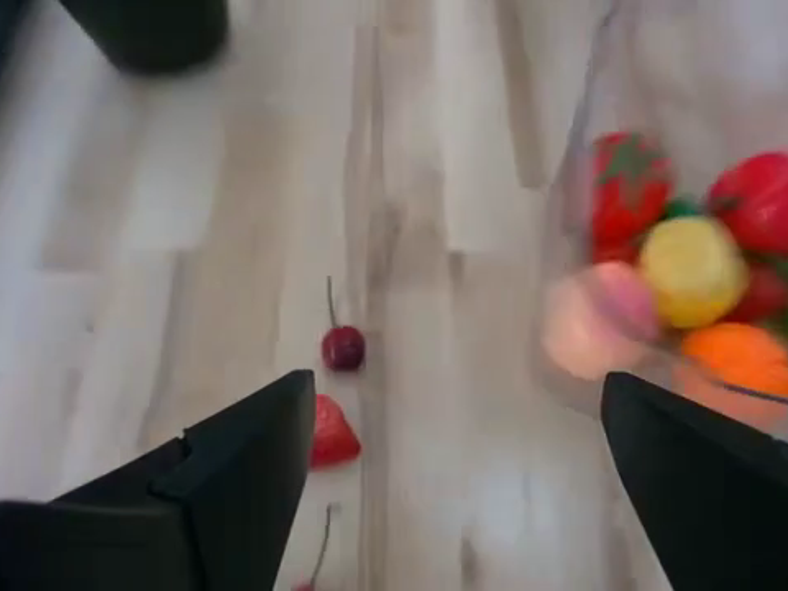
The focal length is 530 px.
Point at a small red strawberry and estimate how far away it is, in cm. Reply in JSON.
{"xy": [337, 445], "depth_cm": 22.9}
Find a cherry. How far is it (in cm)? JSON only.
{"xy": [345, 339], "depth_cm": 25.0}
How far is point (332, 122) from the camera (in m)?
0.329
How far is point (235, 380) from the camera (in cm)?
25.8
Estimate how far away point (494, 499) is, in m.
0.242
